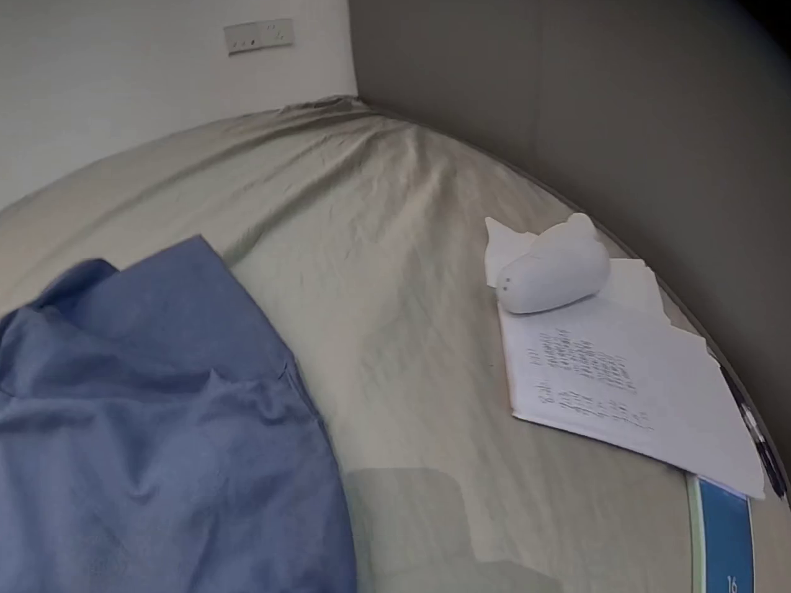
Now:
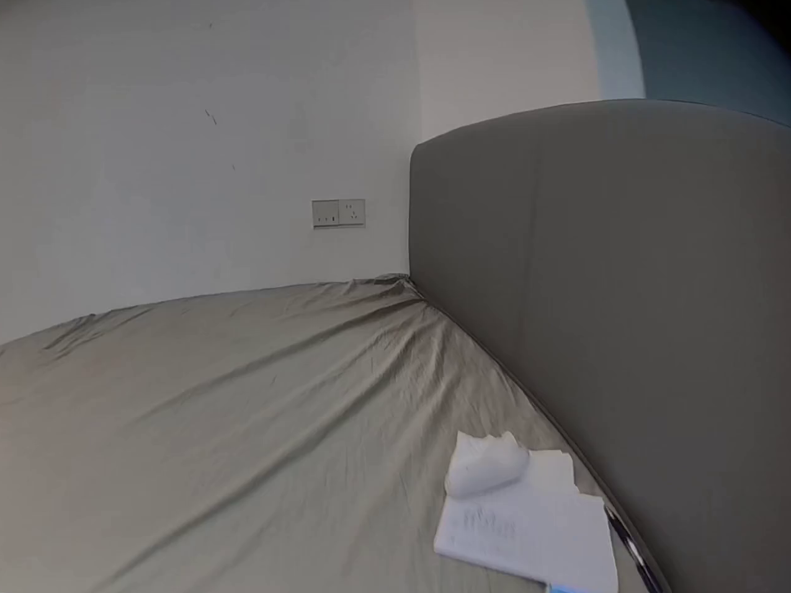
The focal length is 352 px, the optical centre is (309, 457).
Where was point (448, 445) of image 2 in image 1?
[472, 238]
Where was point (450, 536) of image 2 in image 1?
[538, 382]
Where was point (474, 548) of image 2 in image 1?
[582, 408]
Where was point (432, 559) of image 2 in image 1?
[513, 428]
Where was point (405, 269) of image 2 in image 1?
[352, 89]
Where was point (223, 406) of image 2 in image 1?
[98, 246]
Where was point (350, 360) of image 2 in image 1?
[289, 159]
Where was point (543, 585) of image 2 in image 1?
[686, 475]
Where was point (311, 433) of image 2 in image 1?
[232, 241]
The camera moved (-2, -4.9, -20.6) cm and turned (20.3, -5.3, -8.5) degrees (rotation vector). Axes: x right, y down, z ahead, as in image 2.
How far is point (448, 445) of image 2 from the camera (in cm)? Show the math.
Same point in image 1: (472, 238)
Lens distortion: too large to triangulate
Depth by eye ~ 46.3 cm
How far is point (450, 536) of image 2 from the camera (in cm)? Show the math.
Same point in image 1: (538, 382)
Lens distortion: too large to triangulate
Depth by eye ~ 34.8 cm
